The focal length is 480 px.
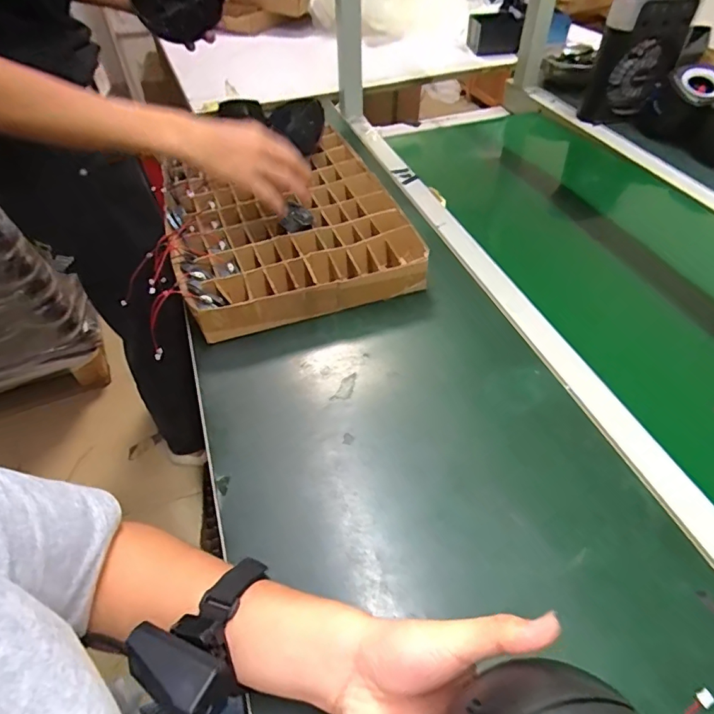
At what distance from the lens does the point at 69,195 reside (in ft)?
2.499

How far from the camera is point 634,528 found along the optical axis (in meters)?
0.431

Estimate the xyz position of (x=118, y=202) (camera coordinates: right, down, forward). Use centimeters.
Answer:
(-40.2, -26.0, 80.5)

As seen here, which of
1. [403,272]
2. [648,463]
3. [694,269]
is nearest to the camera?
[648,463]

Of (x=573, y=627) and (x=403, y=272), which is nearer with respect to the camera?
(x=573, y=627)

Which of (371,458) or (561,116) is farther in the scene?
(561,116)

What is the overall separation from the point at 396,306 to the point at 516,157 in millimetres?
757

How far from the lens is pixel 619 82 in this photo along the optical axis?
3.066 ft

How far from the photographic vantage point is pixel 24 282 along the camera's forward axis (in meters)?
1.160

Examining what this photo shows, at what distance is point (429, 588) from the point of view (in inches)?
15.96

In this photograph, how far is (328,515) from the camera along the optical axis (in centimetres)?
45.3

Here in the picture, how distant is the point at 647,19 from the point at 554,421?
2.689 feet

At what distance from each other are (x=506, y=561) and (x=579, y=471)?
124 millimetres

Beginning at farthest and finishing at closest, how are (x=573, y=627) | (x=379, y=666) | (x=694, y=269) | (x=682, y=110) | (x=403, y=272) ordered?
(x=694, y=269) → (x=682, y=110) → (x=403, y=272) → (x=573, y=627) → (x=379, y=666)

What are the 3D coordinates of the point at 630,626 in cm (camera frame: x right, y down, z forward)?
(21.5, 21.2, 37.6)

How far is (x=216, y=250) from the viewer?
0.642 m

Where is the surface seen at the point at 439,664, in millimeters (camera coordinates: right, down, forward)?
(46, 172, 267)

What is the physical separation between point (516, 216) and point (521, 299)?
24.04 inches

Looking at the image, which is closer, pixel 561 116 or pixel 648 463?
pixel 648 463

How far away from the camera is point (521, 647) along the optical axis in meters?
0.247

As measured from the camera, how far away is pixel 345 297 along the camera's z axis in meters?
0.614

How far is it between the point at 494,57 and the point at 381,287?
40.81 inches

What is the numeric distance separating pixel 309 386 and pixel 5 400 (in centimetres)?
141.8
